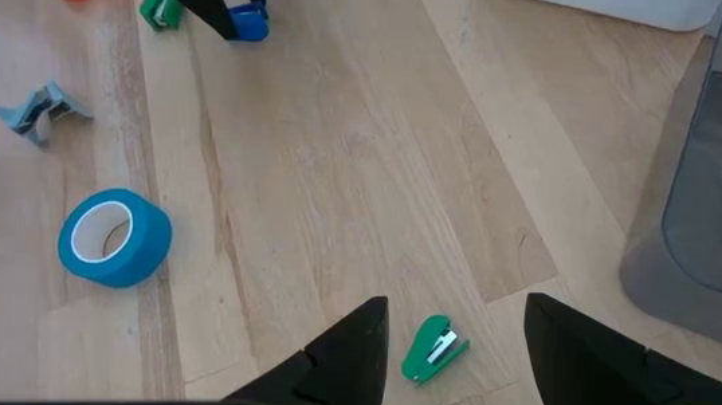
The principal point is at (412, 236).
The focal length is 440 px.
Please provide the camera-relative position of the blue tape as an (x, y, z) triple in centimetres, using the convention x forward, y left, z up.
28.8, 20.0, 2.0
